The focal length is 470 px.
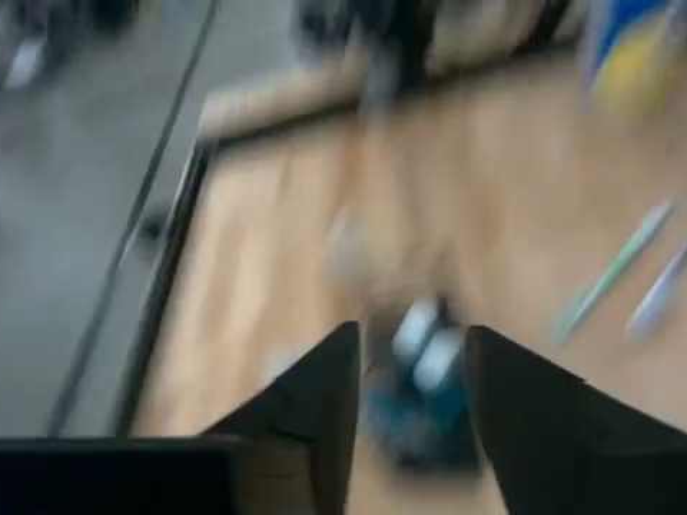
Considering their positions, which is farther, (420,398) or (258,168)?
(258,168)

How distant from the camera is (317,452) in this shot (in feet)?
0.203

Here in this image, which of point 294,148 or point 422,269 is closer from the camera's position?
point 422,269

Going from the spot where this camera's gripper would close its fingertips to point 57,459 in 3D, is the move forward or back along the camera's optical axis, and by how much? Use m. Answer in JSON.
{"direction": "back", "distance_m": 0.072}

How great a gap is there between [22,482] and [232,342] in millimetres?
524

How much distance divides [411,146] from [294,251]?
8.93 inches

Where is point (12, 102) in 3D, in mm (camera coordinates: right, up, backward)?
(-2223, 1044, -3238)

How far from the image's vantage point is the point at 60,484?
1.45 inches

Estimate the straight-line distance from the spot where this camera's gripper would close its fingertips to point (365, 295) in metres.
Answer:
0.413

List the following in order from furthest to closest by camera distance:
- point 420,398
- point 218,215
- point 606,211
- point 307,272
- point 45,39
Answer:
point 45,39 → point 218,215 → point 307,272 → point 606,211 → point 420,398

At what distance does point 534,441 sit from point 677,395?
381 mm

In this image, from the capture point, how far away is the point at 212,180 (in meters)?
0.769

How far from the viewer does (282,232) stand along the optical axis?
2.075ft

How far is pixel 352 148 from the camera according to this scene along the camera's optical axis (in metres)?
0.702

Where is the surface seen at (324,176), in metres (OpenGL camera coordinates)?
(-0.027, 0.118, -0.681)

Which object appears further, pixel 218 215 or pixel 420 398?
pixel 218 215

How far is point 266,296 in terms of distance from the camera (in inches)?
22.45

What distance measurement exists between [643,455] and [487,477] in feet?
1.217

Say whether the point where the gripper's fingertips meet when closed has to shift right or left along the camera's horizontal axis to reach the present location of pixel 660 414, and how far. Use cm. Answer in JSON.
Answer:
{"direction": "right", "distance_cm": 23.6}

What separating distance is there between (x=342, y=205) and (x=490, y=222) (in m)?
0.200

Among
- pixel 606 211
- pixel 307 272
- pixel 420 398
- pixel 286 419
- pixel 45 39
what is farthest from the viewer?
pixel 45 39

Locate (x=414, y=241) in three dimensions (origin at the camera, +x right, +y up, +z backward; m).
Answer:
(0.084, 0.019, -0.546)

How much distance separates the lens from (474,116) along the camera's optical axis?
0.656 metres

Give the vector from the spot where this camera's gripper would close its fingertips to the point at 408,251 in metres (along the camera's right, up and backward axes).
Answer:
(0.060, 0.028, -0.432)

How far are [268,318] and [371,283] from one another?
0.422 ft

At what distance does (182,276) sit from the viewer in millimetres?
643

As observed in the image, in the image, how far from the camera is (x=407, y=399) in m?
0.393
